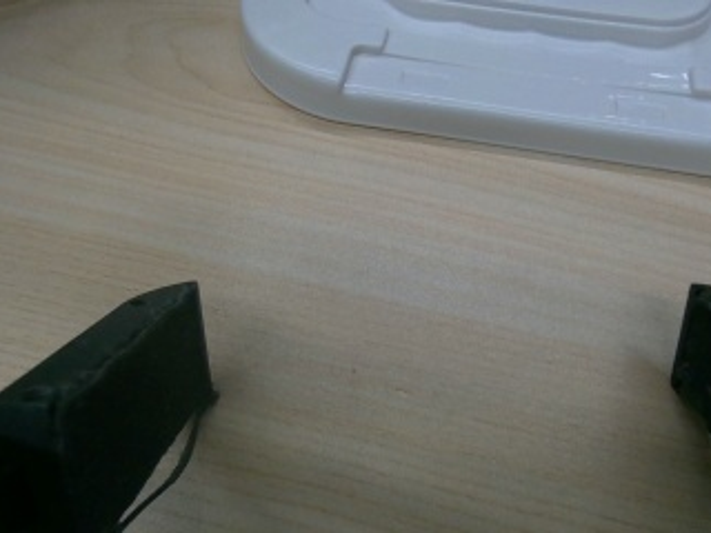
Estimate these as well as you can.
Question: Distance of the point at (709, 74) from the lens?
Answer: 113 mm

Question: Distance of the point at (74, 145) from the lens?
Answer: 132 mm

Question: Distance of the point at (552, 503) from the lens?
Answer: 85 mm

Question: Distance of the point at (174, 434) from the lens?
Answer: 78 mm

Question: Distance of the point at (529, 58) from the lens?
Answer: 128 mm

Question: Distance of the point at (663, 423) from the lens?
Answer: 89 mm

